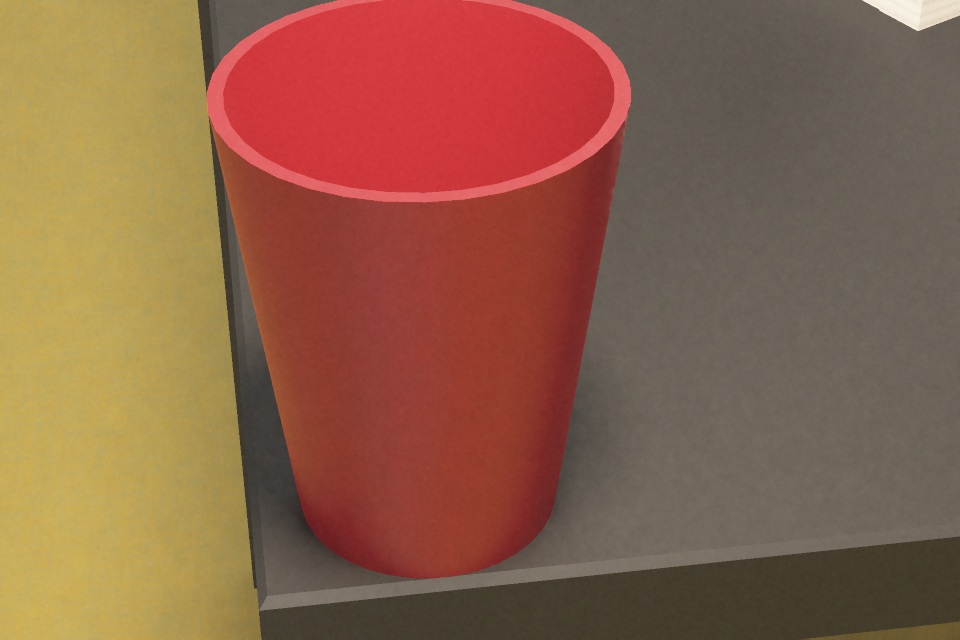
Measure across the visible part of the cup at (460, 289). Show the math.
True size ≈ 6.6 cm
Edges: (250, 289), (594, 289)
Size in the image = 594 − 250 = 344 px
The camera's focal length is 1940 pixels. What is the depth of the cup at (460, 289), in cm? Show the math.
Distance = focal length × true size / size in the image = 1940 × 6.6 / 344 = 37.2 cm
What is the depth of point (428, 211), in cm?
33.3
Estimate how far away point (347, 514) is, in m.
0.39
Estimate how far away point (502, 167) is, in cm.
40.6
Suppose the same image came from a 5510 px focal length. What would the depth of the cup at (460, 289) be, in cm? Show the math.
Distance = focal length × true size / size in the image = 5510 × 6.6 / 344 = 105.7 cm
